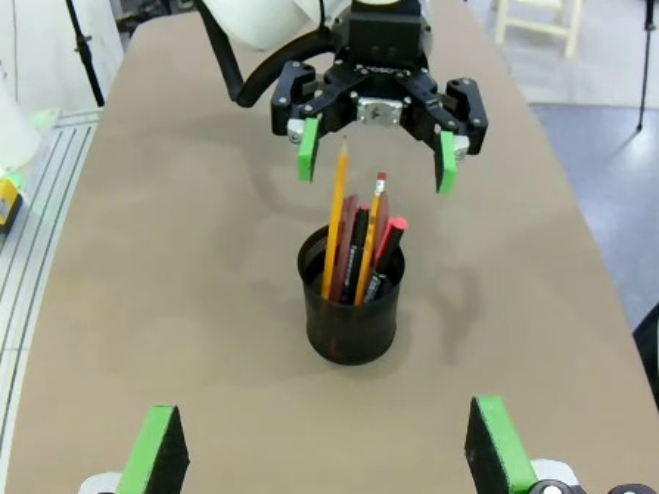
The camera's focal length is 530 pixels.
Figure out whether the thin pens at pixel (357,242) or the spot at pixel (165,25) is nearer the camera. Answer in a sentence.

The nearer one is the thin pens at pixel (357,242).

Camera-wise, the spot at pixel (432,210) or the spot at pixel (140,2), which is closer? Answer in a sentence.

The nearer one is the spot at pixel (432,210).

Give me the depth of the spot at pixel (541,37). Tell me briefly.

Around 2690 mm.

camera to the spot at pixel (149,12) distance pls
Tell me briefly.

Depth: 2777 mm.

Can you tell how much farther the camera is from the spot at pixel (487,232) than from the spot at pixel (286,429)? Answer in a sentence.

The spot at pixel (487,232) is farther by 128 mm.

Taking depth into account, what's the distance between the spot at pixel (140,2) and the thin pens at pixel (357,242)? Answer in a sentence.

It comes to 3211 mm.

The spot at pixel (487,232) to the spot at pixel (286,429), how far? Tell me briefly.

Close to 293 mm.

